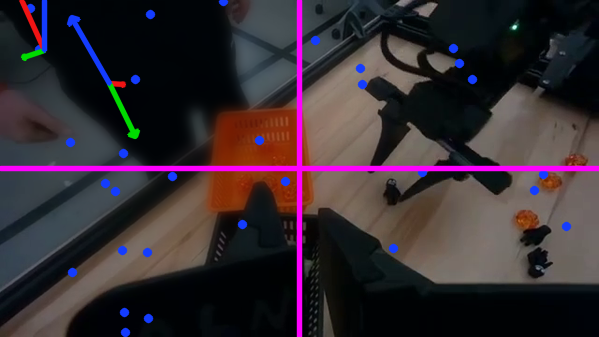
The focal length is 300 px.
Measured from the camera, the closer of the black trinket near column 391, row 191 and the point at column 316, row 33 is the black trinket near column 391, row 191.
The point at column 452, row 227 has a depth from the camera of 0.365 m.
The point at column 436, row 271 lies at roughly 0.334 m from the camera.
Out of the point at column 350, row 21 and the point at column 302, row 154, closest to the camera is the point at column 302, row 154.
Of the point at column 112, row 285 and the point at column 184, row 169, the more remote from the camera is the point at column 184, row 169.
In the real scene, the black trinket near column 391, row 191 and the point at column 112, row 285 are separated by 0.341 m, point to point.
